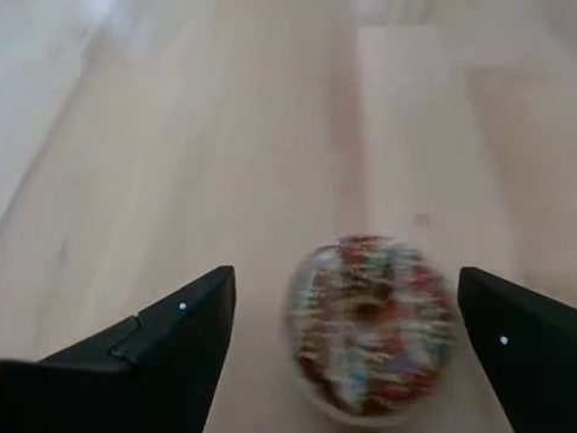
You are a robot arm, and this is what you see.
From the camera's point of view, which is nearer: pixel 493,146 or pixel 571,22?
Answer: pixel 493,146
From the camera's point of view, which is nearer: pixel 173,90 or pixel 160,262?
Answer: pixel 160,262
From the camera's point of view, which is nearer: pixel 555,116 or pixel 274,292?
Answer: pixel 274,292
